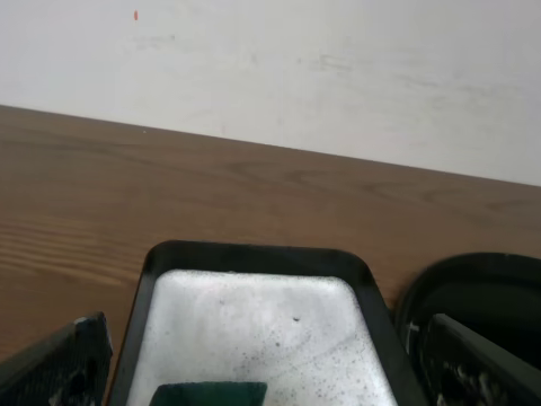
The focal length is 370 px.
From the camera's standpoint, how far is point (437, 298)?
347 millimetres

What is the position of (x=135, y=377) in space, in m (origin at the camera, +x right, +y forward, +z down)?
(-0.086, 0.232, 0.111)

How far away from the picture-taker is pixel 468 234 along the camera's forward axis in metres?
0.470

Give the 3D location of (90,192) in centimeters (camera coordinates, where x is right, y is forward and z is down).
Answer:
(-20.7, 41.8, -1.2)

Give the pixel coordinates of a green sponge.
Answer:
(210, 394)

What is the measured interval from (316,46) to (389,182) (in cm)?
22.9

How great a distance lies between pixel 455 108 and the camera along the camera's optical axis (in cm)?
57.3

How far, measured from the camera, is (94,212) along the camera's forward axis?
38.9 centimetres

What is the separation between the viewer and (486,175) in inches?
24.88

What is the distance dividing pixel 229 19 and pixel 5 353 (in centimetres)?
46.5

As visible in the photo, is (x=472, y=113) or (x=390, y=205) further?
(x=472, y=113)

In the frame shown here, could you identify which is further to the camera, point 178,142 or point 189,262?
point 178,142

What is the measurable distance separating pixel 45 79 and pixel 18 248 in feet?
1.144

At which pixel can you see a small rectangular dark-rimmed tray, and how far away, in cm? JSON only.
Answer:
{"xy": [265, 310], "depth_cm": 29.5}

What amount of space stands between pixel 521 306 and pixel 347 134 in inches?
13.50

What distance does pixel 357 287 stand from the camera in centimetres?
32.2

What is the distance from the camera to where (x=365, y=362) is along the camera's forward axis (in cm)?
26.9

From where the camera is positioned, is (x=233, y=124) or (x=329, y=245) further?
(x=233, y=124)

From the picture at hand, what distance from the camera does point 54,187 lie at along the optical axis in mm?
415
